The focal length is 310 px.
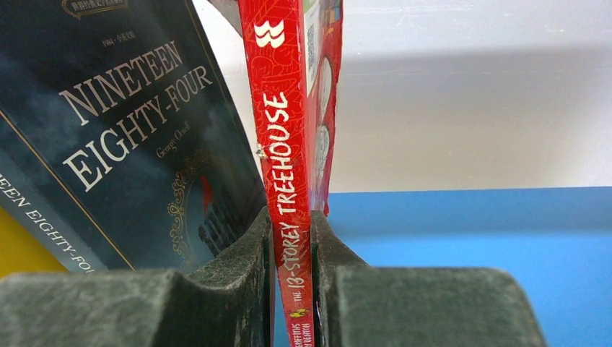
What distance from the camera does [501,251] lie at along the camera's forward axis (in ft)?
0.830

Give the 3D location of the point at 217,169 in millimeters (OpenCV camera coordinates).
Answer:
(-57, -4, 197)

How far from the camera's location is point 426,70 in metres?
0.346

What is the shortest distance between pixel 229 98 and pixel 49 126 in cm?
13.1

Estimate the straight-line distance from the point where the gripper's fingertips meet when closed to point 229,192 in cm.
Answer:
7.2

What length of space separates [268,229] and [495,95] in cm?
35.8

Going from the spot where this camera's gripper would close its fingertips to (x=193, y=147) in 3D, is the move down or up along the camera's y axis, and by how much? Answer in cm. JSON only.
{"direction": "up", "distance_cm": 3.4}

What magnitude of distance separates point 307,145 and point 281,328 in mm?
154

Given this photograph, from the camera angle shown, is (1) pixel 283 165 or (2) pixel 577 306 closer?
(1) pixel 283 165

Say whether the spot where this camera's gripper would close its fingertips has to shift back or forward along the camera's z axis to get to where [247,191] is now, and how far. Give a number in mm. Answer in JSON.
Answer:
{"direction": "forward", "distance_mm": 80}

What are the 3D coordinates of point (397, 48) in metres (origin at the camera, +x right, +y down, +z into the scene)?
(0.095, -0.136, 0.334)

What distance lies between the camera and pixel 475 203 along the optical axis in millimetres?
302

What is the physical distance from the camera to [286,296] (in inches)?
5.67

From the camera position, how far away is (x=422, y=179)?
422mm

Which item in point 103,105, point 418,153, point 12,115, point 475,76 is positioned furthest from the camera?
point 418,153

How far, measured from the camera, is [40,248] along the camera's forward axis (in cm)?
12.9

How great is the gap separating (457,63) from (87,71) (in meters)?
0.344

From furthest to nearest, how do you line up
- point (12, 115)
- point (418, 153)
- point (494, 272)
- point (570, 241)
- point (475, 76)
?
point (418, 153) > point (475, 76) > point (570, 241) > point (12, 115) > point (494, 272)

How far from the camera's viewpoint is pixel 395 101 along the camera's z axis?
0.366 metres

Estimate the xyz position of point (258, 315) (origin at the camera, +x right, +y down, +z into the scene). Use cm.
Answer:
(-1.2, 3.3, 7.3)

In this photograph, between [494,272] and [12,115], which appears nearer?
[494,272]

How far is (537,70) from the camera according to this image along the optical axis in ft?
1.133

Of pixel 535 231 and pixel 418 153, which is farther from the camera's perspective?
pixel 418 153

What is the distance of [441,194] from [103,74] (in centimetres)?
29.4

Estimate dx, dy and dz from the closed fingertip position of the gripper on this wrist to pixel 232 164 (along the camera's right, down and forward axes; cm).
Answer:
(-4.5, -2.6, 6.7)

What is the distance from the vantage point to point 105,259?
4.53 inches
